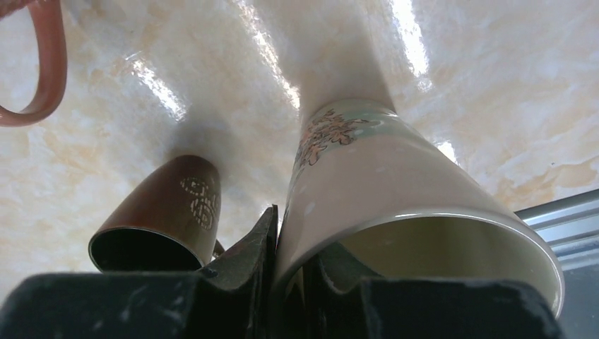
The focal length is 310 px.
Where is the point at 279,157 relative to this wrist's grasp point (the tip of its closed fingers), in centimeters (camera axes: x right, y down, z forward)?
(-1.2, -3.1, 8.4)

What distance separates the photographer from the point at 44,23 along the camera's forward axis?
155mm

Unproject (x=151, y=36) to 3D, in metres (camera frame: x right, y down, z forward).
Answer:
(-0.089, -0.081, 0.182)

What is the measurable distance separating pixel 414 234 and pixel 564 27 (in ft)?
0.477

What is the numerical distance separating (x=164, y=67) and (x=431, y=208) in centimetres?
18.2

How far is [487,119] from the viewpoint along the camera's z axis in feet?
0.678

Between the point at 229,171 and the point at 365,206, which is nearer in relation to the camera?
the point at 365,206

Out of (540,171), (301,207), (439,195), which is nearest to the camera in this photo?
(439,195)

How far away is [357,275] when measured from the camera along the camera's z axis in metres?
0.072

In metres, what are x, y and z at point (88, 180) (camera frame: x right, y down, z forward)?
(-0.178, 0.007, 0.255)

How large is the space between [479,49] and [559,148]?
0.350 feet

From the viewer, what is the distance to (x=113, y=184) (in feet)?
0.842

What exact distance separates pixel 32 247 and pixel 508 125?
17.70 inches

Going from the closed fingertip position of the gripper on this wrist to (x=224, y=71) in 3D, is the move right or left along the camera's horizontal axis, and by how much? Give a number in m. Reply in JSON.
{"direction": "left", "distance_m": 0.044}

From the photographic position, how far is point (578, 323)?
35.8cm

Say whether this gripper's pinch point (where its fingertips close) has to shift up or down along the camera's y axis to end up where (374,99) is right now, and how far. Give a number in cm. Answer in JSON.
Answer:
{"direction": "up", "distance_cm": 6.8}

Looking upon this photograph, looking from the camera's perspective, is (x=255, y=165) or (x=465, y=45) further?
(x=255, y=165)

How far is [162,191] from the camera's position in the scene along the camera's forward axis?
187 millimetres

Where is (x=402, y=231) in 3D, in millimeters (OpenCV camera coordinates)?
(54, 31, 159)

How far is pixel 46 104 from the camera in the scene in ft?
0.478

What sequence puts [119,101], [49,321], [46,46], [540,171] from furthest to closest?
[540,171] → [119,101] → [46,46] → [49,321]

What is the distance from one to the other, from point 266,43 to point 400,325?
7.10 inches

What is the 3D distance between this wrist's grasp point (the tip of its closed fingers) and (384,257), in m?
0.055

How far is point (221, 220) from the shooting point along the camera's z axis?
0.279 m

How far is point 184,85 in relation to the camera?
0.201 meters

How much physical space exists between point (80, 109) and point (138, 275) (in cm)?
23.2

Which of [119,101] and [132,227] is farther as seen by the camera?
[119,101]
